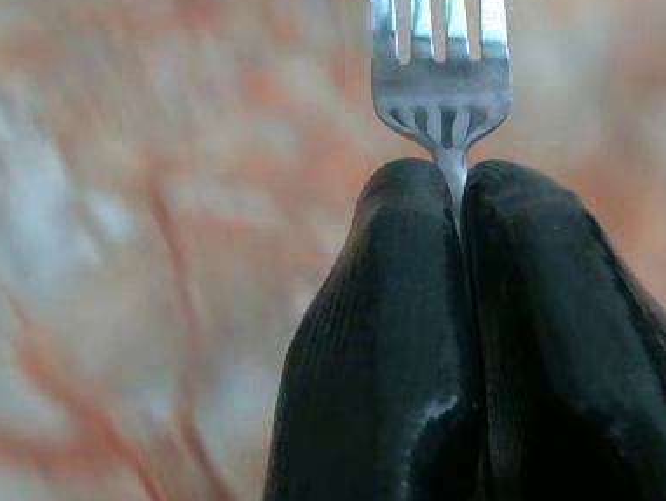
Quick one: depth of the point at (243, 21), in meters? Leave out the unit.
0.319

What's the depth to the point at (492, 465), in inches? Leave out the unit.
2.7

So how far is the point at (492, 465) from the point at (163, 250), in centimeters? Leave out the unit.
16.1

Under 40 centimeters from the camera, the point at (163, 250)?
yes

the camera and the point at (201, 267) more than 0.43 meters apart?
no

